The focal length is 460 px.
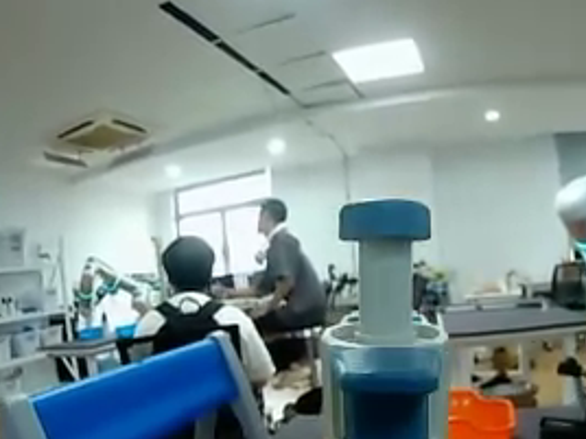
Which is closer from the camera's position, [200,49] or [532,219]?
[200,49]

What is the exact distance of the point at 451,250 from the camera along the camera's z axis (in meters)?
5.243

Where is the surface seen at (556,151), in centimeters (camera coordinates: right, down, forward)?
(311.8, -92.9, 494.9)

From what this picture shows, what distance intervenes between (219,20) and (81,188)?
3595 millimetres

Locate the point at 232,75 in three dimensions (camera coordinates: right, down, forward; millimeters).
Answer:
(-493, -1124, 3483)

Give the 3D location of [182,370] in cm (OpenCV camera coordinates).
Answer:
(-11.1, 14.1, 42.6)

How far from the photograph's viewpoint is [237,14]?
261.0cm

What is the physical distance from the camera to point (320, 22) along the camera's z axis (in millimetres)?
2815

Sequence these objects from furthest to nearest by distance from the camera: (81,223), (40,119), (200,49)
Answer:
(81,223) → (40,119) → (200,49)

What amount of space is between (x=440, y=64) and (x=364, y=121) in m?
1.235

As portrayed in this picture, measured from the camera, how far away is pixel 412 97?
400.8 centimetres

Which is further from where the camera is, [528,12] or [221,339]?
[528,12]

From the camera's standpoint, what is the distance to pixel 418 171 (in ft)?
18.028

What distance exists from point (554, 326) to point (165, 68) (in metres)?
2.977

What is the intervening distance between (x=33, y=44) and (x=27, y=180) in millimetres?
2664

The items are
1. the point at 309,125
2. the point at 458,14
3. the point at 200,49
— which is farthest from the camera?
the point at 309,125

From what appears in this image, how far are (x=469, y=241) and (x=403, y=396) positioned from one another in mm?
5512

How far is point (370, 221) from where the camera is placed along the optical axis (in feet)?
0.259

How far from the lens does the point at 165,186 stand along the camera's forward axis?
6390 mm

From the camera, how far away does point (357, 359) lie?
0.246 ft

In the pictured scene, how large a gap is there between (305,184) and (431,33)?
3.252 m

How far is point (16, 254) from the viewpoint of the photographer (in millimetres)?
4225

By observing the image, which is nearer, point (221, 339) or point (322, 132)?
point (221, 339)
